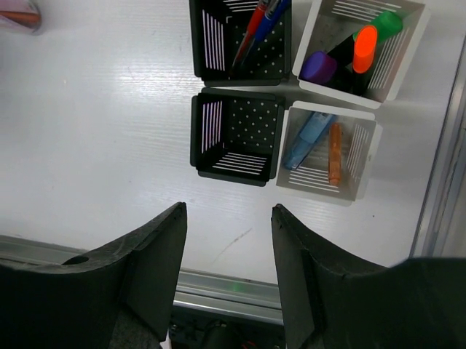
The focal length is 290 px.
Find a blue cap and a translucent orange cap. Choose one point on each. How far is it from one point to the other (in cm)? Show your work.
Blue cap: pixel (319, 67), depth ≈ 23.8 cm
Translucent orange cap: pixel (366, 40), depth ≈ 22.4 cm
Difference in the image plane ≈ 3.8 cm
Depth difference = 23.8 − 22.4 = 1.4 cm
Straight-line distance = √(difference in the image plane² + depth difference²) = √(3.8² + 1.4²) = 4.0 cm
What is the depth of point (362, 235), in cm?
37.7
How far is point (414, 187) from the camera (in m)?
0.345
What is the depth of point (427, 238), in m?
0.360
